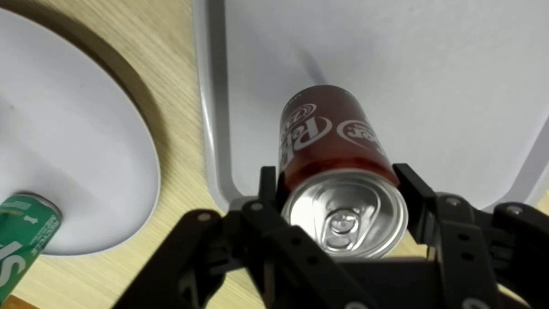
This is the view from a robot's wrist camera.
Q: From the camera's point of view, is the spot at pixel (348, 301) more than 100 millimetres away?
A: no
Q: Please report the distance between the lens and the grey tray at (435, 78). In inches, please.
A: 10.4 inches
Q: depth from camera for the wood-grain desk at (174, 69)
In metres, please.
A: 0.267 metres
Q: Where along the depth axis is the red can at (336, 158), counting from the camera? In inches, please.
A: 5.3 inches
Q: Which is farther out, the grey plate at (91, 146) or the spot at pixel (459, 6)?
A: the grey plate at (91, 146)
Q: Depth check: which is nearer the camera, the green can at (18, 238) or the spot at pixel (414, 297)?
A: the spot at pixel (414, 297)
